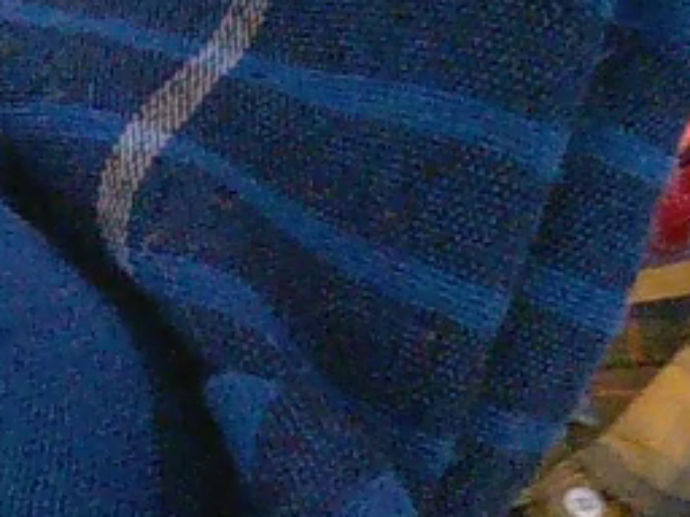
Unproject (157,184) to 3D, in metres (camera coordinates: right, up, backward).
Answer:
(-0.014, 0.006, -0.078)

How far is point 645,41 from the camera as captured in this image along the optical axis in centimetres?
7.7

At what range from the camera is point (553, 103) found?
0.070 metres

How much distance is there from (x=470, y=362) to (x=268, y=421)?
0.047ft

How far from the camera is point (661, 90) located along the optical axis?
7.7 centimetres

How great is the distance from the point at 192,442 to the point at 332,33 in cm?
3.0

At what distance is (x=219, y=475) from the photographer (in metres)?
0.074

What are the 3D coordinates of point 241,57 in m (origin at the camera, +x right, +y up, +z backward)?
(-0.008, 0.015, -0.077)

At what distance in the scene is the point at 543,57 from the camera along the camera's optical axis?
6.9cm

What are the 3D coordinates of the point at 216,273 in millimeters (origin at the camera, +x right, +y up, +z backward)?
(-9, -1, -75)

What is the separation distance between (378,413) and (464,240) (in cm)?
1.3

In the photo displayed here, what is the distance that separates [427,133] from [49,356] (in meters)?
0.029

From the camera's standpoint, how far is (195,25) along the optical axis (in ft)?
0.258

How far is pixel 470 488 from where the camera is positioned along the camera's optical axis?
79 millimetres

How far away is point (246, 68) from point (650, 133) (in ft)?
0.094

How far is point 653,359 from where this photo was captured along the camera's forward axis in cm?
40.8

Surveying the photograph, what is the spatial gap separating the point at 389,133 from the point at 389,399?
0.018m

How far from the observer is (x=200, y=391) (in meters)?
0.074
